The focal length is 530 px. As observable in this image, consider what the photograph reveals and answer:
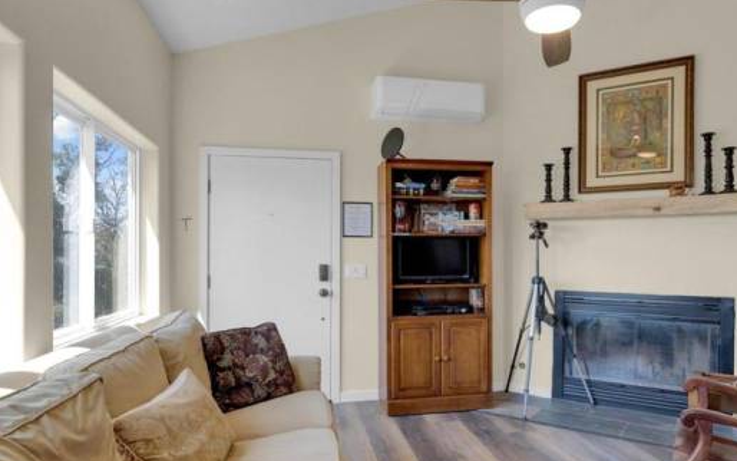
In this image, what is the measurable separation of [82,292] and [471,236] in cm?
276

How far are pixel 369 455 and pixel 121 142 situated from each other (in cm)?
262

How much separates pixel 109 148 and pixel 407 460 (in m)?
2.70

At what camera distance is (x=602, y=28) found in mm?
4146

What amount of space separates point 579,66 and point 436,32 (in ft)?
4.12

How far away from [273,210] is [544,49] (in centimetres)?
252

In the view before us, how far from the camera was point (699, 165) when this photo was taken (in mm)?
3691

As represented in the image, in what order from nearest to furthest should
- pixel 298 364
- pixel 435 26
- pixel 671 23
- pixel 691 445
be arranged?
1. pixel 691 445
2. pixel 298 364
3. pixel 671 23
4. pixel 435 26

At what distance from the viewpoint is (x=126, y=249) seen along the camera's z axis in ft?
12.8

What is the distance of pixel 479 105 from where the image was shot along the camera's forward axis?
4.53m

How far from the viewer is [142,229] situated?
4075 millimetres

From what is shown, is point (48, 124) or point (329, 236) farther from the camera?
point (329, 236)

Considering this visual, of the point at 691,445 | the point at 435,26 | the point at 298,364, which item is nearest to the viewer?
the point at 691,445

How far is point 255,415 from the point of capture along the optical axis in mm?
2591

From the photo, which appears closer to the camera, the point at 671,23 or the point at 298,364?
the point at 298,364

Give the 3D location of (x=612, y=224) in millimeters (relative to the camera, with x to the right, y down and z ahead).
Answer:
(1914, -42, 4025)

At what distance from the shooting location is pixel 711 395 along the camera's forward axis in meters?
2.46

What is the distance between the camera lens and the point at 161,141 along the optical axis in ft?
13.5

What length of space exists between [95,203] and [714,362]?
424 cm

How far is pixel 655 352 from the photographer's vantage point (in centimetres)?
389

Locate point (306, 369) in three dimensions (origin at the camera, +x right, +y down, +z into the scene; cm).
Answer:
(-35, 82, 311)

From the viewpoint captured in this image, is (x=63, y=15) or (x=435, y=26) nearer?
(x=63, y=15)

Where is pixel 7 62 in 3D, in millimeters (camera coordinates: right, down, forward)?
(-1325, -614, 2140)
